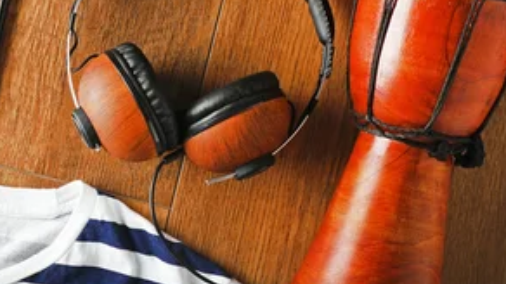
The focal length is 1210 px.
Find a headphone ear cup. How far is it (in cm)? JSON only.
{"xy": [127, 104], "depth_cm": 80.1}
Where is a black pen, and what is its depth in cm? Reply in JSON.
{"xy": [0, 16], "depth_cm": 88.0}
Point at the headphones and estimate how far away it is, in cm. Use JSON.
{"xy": [219, 113], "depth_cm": 80.3}
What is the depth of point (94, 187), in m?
0.879
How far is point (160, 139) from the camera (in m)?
0.809
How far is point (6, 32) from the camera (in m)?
0.891
